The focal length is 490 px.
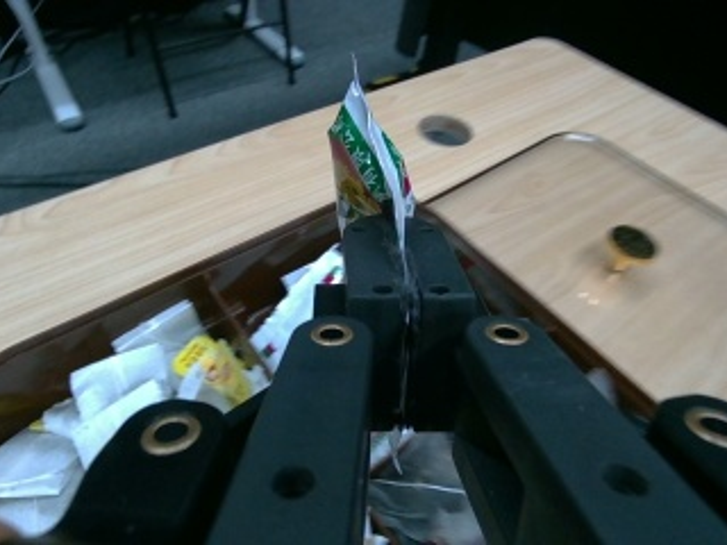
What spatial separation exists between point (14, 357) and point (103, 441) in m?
0.05

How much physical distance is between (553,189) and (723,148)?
0.655ft

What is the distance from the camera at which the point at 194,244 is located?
336 millimetres

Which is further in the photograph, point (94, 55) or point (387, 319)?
point (94, 55)

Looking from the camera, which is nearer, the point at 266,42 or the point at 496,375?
the point at 496,375

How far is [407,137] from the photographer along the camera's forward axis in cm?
43.6

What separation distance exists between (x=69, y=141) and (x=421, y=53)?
3.623ft

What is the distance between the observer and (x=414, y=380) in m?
0.09

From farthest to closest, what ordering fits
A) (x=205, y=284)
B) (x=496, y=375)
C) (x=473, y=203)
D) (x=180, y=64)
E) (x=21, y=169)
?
1. (x=180, y=64)
2. (x=21, y=169)
3. (x=473, y=203)
4. (x=205, y=284)
5. (x=496, y=375)

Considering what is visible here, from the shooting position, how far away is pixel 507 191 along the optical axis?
0.40m

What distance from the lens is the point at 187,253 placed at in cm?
33.0

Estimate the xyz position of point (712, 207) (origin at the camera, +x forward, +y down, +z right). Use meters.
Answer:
(0.407, -0.053, 0.286)

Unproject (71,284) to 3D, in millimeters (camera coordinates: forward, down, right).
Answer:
(306, 8, -184)

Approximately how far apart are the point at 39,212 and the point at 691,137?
1.857 feet

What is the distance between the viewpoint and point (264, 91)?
1.68 meters

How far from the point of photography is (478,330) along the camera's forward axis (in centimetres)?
8.0

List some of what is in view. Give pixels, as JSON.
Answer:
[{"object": "thin sachet", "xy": [366, 160]}]

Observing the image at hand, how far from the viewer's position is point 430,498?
0.19 m
